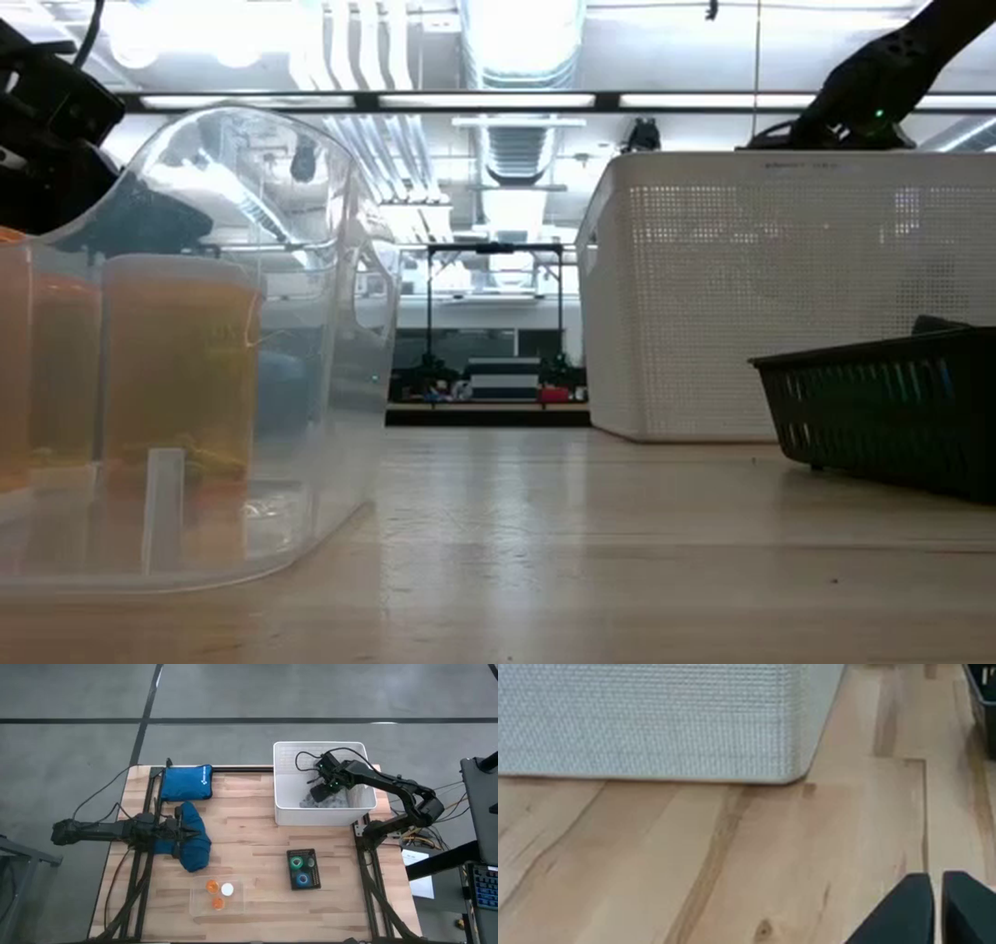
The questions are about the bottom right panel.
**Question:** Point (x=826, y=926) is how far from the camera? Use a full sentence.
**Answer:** Point (x=826, y=926) appears at a camera distance of 32.7 cm.

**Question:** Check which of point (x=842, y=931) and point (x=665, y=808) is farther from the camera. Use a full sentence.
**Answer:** Of point (x=842, y=931) and point (x=665, y=808), the one farther from the camera is point (x=665, y=808).

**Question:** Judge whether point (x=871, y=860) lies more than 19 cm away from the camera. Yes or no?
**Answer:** Yes

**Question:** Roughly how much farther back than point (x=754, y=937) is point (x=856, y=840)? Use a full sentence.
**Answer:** Point (x=856, y=840) is more remote from the camera than point (x=754, y=937) by 6.2 cm.

